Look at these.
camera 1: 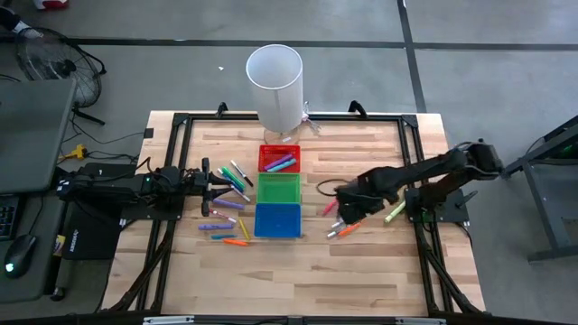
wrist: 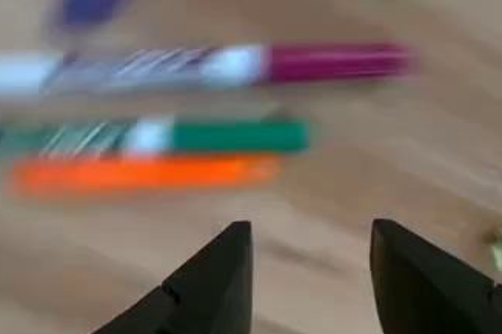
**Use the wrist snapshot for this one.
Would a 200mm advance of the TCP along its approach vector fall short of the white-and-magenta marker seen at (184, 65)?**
No

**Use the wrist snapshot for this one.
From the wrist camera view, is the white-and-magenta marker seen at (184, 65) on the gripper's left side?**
Yes

